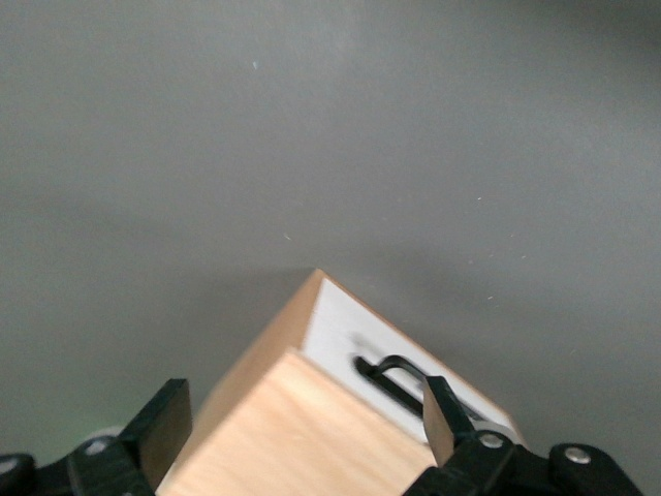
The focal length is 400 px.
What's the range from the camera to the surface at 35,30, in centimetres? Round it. 46 centimetres or so.
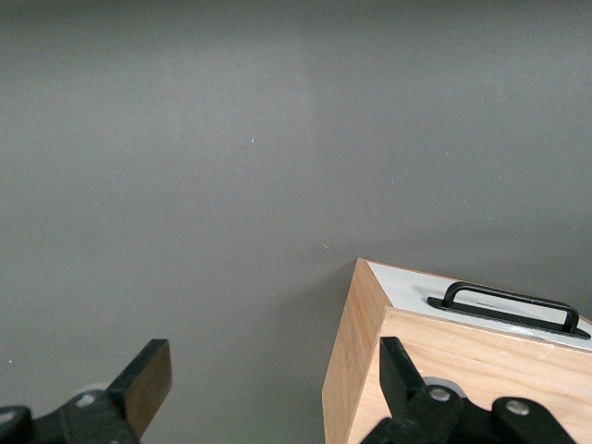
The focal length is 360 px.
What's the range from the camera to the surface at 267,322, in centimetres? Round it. 61 centimetres or so.
